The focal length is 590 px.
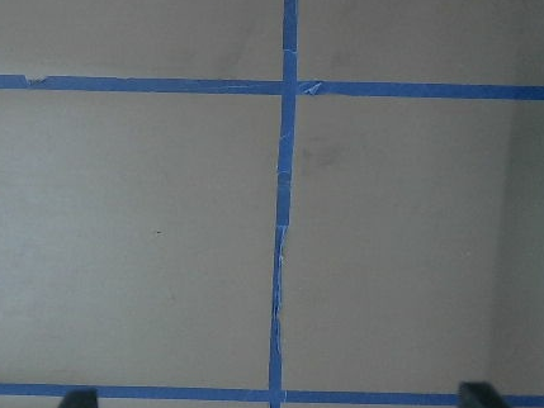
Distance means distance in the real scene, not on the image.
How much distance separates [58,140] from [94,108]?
0.036 meters

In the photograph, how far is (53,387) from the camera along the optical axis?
46.1cm

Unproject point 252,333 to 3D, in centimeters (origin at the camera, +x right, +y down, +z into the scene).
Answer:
(-1.5, 10.1, 46.1)

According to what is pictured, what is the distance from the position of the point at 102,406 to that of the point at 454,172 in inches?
12.94

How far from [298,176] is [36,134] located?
0.196 meters

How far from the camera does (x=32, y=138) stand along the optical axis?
42.1 centimetres

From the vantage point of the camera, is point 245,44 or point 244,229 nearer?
point 245,44

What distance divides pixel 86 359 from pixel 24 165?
15.9 centimetres

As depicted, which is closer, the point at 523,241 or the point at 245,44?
the point at 245,44

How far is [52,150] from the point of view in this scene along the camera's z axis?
424mm

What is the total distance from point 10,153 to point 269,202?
195mm

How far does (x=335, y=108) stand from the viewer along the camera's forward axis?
16.88 inches

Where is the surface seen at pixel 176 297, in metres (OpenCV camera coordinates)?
(-0.073, 0.072, 0.452)

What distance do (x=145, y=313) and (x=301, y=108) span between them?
0.197 meters

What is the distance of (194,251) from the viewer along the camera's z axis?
445mm

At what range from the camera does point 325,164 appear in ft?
1.433

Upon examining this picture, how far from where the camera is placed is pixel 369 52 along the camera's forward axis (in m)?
0.422

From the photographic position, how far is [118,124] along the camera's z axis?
42.3 cm

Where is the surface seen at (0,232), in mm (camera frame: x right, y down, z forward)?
(-206, 22, 434)

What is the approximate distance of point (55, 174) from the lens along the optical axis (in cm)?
42.7
